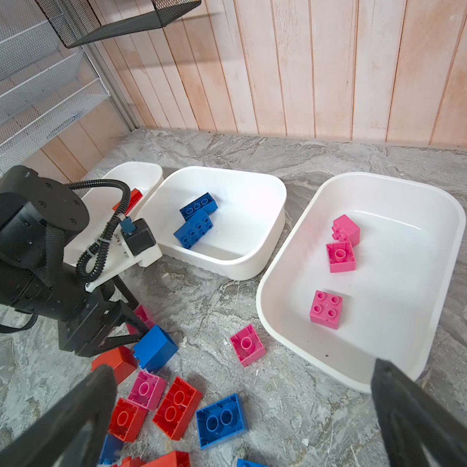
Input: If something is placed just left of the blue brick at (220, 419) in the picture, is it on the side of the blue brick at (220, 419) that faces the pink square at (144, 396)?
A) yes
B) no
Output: A)
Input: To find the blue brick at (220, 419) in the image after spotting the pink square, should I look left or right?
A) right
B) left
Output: A)
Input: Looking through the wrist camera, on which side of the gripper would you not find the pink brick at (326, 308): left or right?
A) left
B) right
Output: A)
